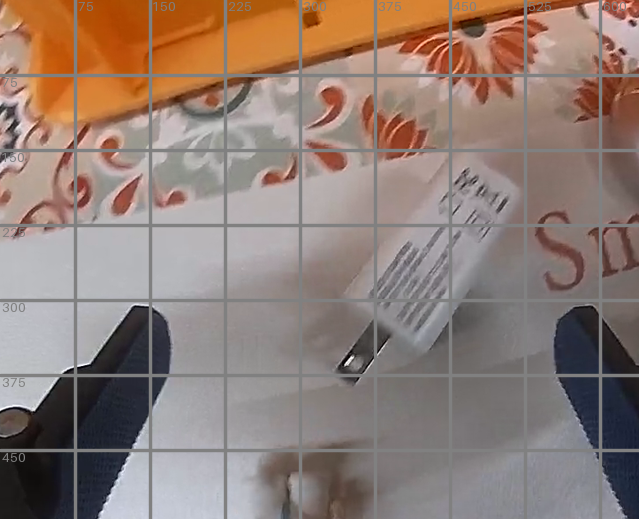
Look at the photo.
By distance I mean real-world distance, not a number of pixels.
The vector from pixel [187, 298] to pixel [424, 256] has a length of 3.0 in.
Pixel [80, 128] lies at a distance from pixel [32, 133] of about 0.9 in.
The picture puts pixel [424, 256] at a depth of 4.8 in.
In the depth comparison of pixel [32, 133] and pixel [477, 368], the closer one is pixel [477, 368].
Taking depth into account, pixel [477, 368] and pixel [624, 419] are 2.9 in apart.
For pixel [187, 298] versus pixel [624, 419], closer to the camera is pixel [624, 419].
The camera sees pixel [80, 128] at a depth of 7.0 in.
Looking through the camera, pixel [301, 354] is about 6.1 in away.
